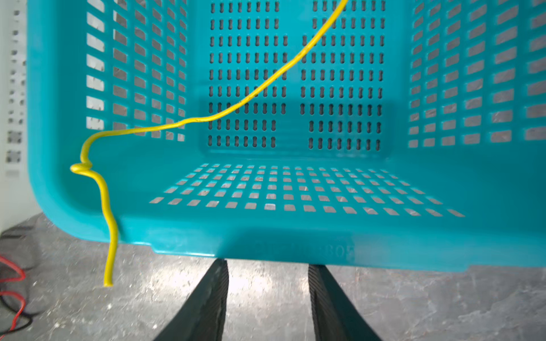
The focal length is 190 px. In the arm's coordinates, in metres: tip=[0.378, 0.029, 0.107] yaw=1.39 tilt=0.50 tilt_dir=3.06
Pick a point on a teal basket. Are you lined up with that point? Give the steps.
Teal basket: at (380, 162)
Where the gripper would land: (274, 223)
Gap right in the image ≈ 0.100 m
Gap up in the image ≈ 0.057 m
Image right, in the arm's axes = (cos(yaw), sin(yaw)) = (cos(1.39), sin(1.39)) = (0.180, 0.984)
Image up, in the arm's axes = (-sin(yaw), cos(yaw)) = (-0.984, 0.180)
Move = gap right × image right + gap up × image up = 0.100 × (0.180, 0.984) + 0.057 × (-0.984, 0.180) = (-0.038, 0.109) m
Target = tip + move = (0.378, 0.029) + (-0.038, 0.109) = (0.340, 0.138) m
Length of the move = √((-0.038)² + 0.109²) = 0.115 m
Lined up (within 0.02 m)? 0.115 ≥ 0.02, so no
